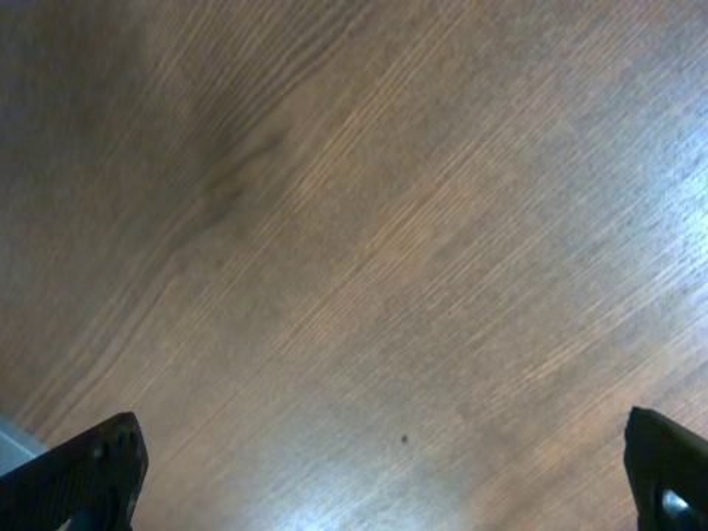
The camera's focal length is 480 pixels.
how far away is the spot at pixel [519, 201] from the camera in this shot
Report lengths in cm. 22.9 centimeters
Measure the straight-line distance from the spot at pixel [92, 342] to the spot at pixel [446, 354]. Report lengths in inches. 9.0 inches
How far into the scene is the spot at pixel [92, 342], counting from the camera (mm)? 317 millimeters
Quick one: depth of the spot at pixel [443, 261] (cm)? 24.7 centimeters
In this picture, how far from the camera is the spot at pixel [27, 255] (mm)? 307 millimeters
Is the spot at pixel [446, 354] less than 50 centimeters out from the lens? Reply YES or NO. YES
